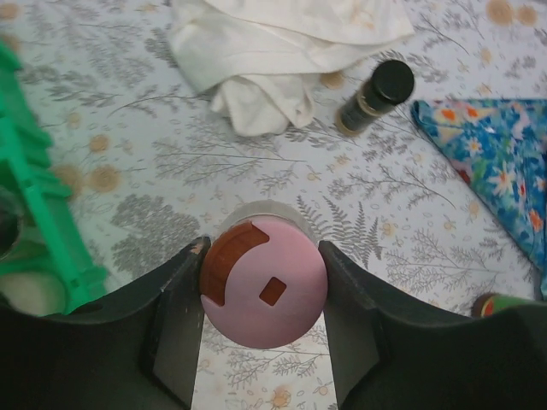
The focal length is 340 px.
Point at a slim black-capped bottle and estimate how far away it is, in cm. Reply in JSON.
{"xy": [390, 85], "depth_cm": 29.1}
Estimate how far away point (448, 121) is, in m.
0.386
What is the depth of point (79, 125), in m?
0.353
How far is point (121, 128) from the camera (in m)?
0.359
